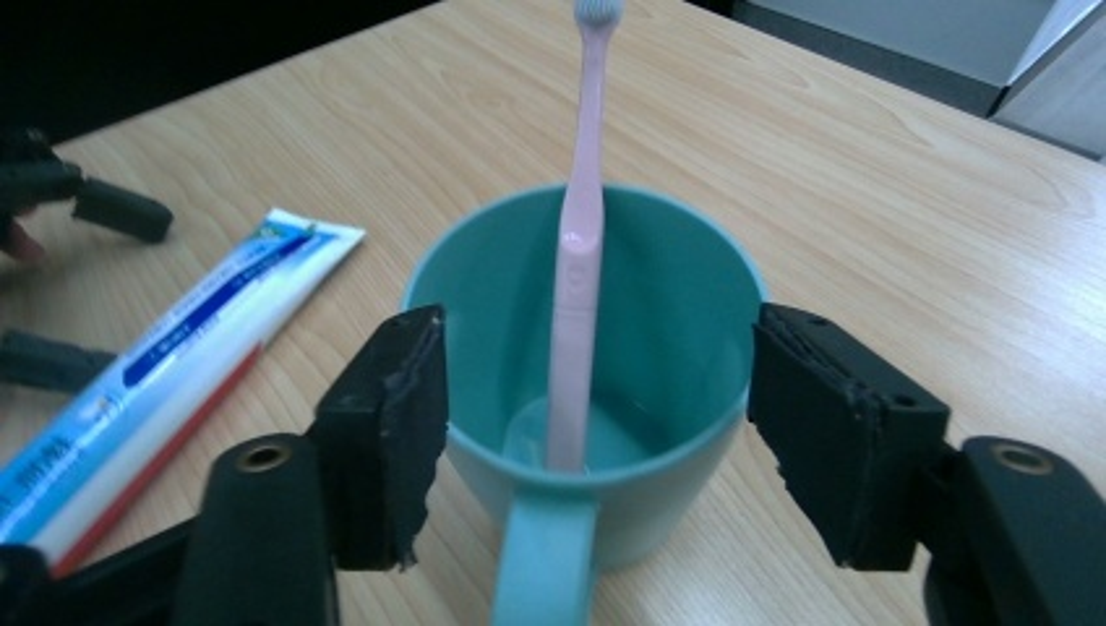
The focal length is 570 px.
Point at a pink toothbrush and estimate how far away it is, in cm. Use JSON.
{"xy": [582, 246], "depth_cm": 15.5}
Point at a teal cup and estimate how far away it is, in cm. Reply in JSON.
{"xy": [679, 314], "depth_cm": 17.5}
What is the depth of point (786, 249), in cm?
27.6
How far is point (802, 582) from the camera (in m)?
0.182
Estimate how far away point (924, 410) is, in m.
0.066
